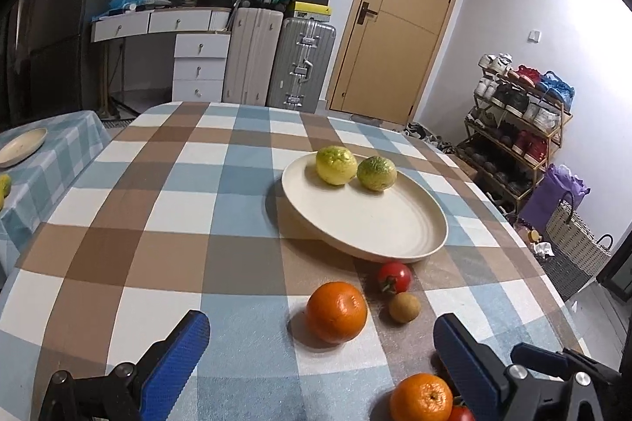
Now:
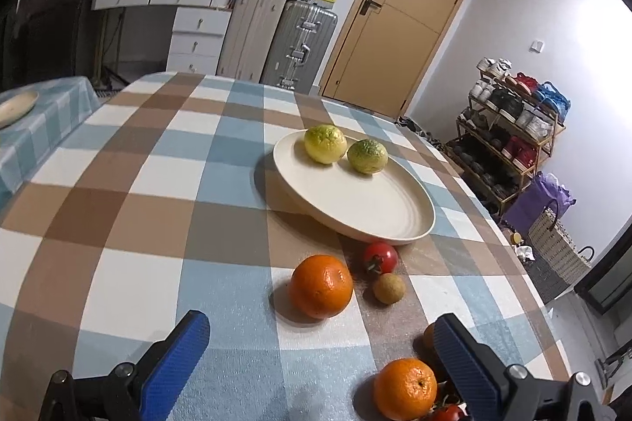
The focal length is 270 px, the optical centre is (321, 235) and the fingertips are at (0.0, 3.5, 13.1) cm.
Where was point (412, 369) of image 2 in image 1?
[427, 384]
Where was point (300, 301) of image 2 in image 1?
[316, 328]
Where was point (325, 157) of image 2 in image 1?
[336, 178]
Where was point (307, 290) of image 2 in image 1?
[322, 317]
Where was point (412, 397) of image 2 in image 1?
[426, 410]
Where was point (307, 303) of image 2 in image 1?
[323, 329]
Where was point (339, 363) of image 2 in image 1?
[357, 385]
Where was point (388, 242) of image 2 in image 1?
[401, 261]
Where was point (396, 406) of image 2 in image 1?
[413, 420]
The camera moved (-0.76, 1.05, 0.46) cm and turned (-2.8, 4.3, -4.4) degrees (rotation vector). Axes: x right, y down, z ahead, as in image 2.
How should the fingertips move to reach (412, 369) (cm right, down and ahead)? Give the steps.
Match in image 1: (427, 384)
Lens distortion: too large to triangulate
Depth by eye ≈ 14.4 cm
Right of the camera ≈ 5.6 cm
Down from the camera ≈ 8.3 cm
Offset = (right, down, depth) − fingertips = (5.6, 8.3, 14.4) − (0.0, 3.5, 13.1) = (5.6, 4.8, 1.3) cm
Between the fingers? no
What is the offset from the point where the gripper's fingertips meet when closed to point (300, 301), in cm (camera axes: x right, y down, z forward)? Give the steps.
Match in image 1: (316, 328)
Lens distortion: small
With the camera's turn undone = (316, 328) rotated by (2.8, -4.3, 4.4) degrees = (289, 312)
Parallax in x = 289 − 300 = -11 px
Pixels from centre = 289 − 321 = -32 px
Depth = (focal length × move right − pixels from centre × move ahead) / parallax = (270 × (-0.76) − (-32) × 0.46) / (-11) = (-205.2 − (-14.72)) / (-11) = -190.48 / (-11) = 17.3 cm
Right of the camera = (x − centre x) × depth / focal length = (300 − 321) × 17.3 / 270 = -1.3 cm
Down from the camera = (y − centre y) × depth / focal length = (301 − 235) × 17.3 / 270 = 4.2 cm
Offset = (right, down, depth) − fingertips = (-1.3, 4.2, 17.3) − (0.0, 3.5, 13.1) = (-1.3, 0.7, 4.2) cm
Between the fingers? no
